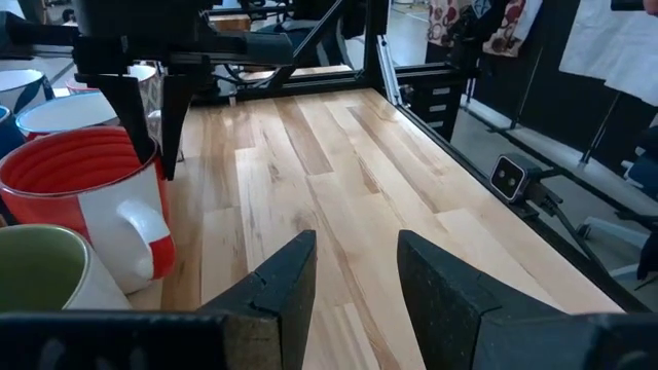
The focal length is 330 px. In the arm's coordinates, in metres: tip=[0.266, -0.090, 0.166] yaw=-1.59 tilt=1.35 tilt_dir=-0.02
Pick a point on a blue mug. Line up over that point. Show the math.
Blue mug: at (26, 90)
Spot straight below the gripper: below the picture
Offset right in the picture ~ -0.308 m
Offset up in the picture ~ 0.238 m
Picture right, in the arm's axes = (cos(yaw), sin(yaw)) = (cos(-1.59), sin(-1.59)) = (-0.019, -1.000)
Picture up, in the arm's axes = (-sin(yaw), cos(yaw)) = (1.000, -0.019)
Move = offset right * picture right + offset up * picture up = -0.308 * (-0.019, -1.000) + 0.238 * (1.000, -0.019) = (0.244, 0.303) m
Goal = tip + move = (0.266, -0.090) + (0.244, 0.303) = (0.510, 0.213) m
Distance to move = sqrt(0.244**2 + 0.303**2) = 0.389 m
Lined up before moving (within 0.02 m)? 0.389 >= 0.02, so no
